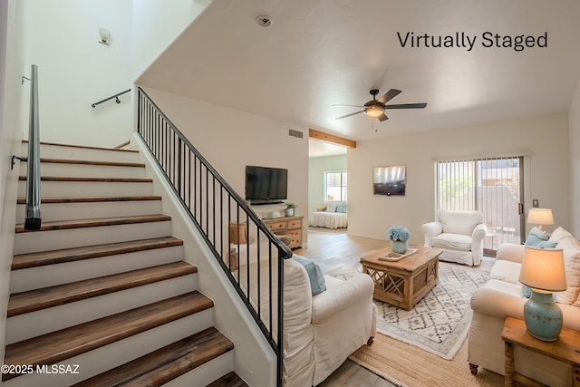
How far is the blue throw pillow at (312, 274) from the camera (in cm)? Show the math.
Edges: (295, 254), (318, 294)
Real span ~ 34.4 cm
Span in the image = sqrt((318 - 295)**2 + (294 - 254)**2) = 46 px
Focal length ~ 250 px
Distance = focal length * real span / span in the image = 250 * 34.4 / 46 = 187.0 cm
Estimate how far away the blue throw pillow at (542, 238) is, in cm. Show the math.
Edges: (526, 238), (557, 242)
Real span ~ 34.9 cm
Span in the image = sqrt((557 - 526)**2 + (242 - 238)**2) = 31 px
Distance = focal length * real span / span in the image = 250 * 34.9 / 31 = 281.5 cm
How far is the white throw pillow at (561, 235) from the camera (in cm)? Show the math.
Edges: (549, 239), (570, 233)
Real span ~ 23.4 cm
Span in the image = sqrt((570 - 549)**2 + (239 - 233)**2) = 22 px
Distance = focal length * real span / span in the image = 250 * 23.4 / 22 = 265.9 cm
